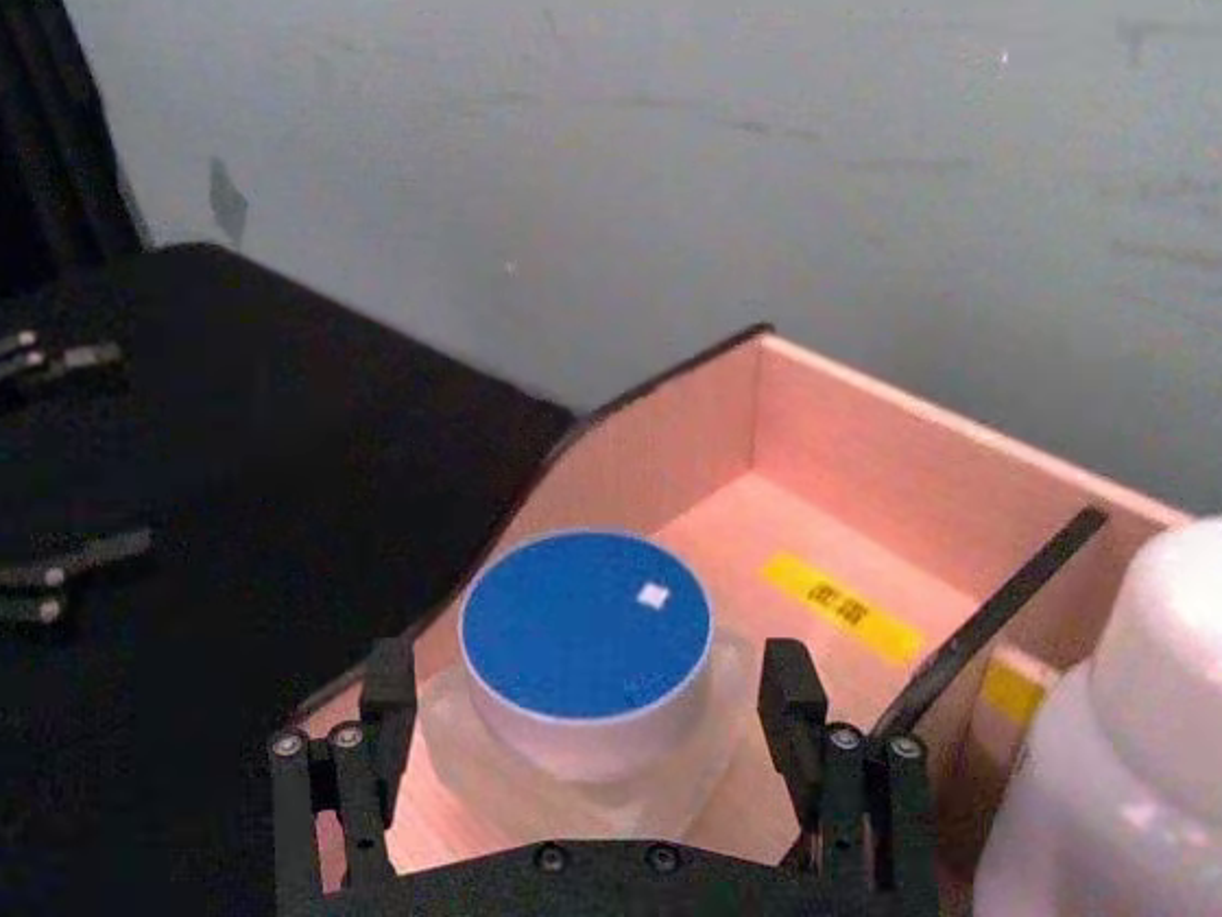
will need to grip the blue-lidded jar, how wide is it
Report lengths in mm. No need to be exact. Leave out the unit.

43

